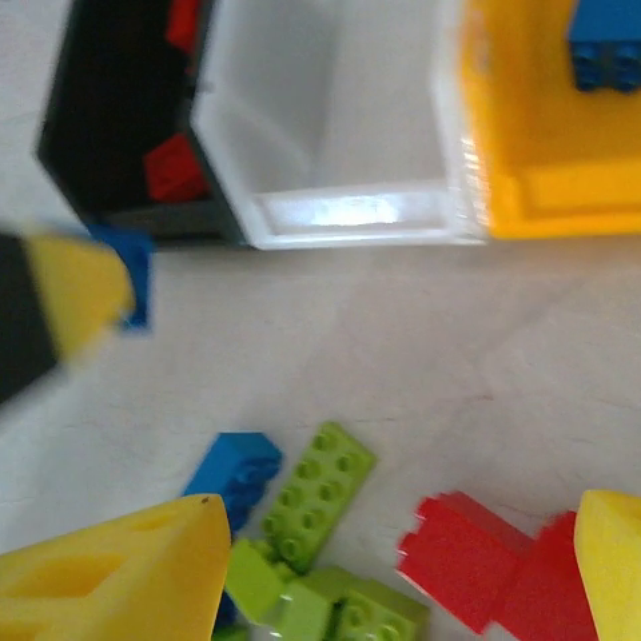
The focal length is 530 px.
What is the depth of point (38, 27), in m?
0.47
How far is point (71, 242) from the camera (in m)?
0.14
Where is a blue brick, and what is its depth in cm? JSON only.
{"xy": [613, 32], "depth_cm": 19.7}
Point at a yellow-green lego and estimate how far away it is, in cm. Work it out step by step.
Location: (319, 490)
Edges: (279, 554), (352, 437)
Size in the image = sqrt((352 - 279)^2 + (554 - 437)^2) = 138 px
Physical size ≈ 6.4 cm
Depth = focal length * physical size / size in the image = 530 * 6.4 / 138 = 24.6 cm
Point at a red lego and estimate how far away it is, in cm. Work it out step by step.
Location: (461, 557)
Edges: (418, 529), (505, 586)
Size in the image = sqrt((505 - 418)^2 + (586 - 529)^2) = 104 px
Physical size ≈ 3.6 cm
Depth = focal length * physical size / size in the image = 530 * 3.6 / 104 = 18.3 cm
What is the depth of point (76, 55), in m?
0.29
